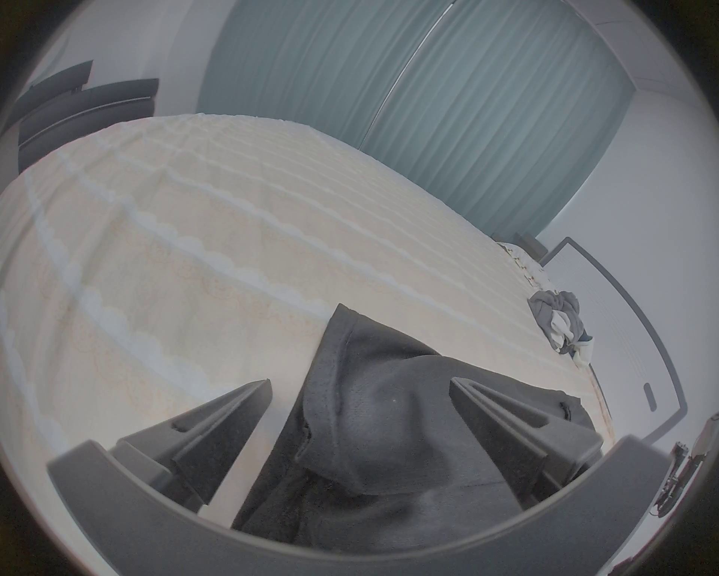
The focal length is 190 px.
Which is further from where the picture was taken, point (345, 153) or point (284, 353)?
point (345, 153)

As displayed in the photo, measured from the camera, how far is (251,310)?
0.378ft

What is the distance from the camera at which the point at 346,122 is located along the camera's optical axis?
113.4cm

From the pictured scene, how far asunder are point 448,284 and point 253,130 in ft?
2.00

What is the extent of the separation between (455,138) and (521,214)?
86.1 cm

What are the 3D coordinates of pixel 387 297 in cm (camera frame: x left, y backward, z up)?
(-2.8, -18.8, -0.9)

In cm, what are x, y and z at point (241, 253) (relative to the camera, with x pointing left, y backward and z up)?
(9.2, -13.9, 2.8)

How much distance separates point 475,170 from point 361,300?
5.263ft

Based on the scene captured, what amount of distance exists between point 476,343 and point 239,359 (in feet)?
0.80

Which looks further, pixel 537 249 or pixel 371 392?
pixel 537 249

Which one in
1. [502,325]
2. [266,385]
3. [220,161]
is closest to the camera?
[266,385]

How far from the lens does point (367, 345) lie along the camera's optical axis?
0.12 meters

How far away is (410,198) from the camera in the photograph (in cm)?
59.9

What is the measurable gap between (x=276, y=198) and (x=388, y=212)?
0.23 m

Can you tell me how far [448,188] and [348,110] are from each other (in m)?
0.93

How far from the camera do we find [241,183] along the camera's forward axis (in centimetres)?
20.0

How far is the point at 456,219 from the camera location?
85.0 centimetres

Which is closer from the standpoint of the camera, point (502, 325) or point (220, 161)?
point (220, 161)

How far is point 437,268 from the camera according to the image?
11.71 inches

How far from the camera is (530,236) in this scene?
4.508 feet

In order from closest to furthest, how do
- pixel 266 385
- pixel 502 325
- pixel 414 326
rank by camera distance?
1. pixel 266 385
2. pixel 414 326
3. pixel 502 325

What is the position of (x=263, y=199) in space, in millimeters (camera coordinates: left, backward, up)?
(109, -198, 102)

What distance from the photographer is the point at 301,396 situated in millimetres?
96
